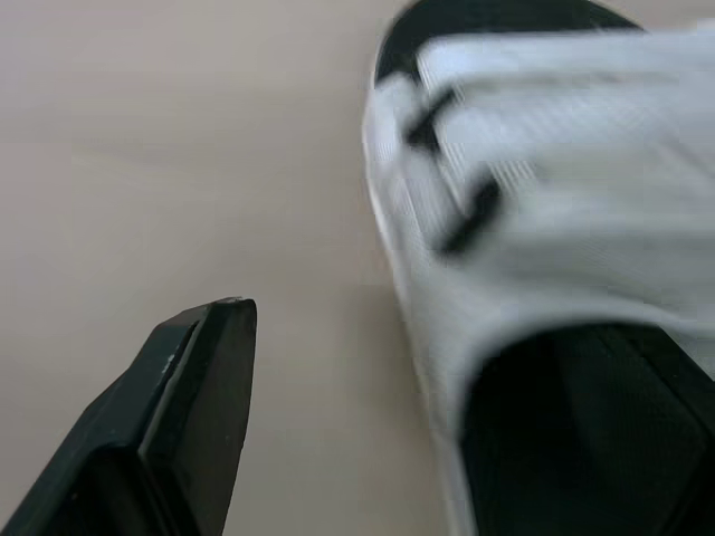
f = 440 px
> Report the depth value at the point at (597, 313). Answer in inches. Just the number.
2.7
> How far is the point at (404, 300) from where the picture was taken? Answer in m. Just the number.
0.114
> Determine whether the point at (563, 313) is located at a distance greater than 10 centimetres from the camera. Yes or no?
No
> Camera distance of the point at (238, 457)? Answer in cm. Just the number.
7.8
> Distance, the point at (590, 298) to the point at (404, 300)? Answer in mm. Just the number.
52
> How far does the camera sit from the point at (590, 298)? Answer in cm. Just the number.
6.9
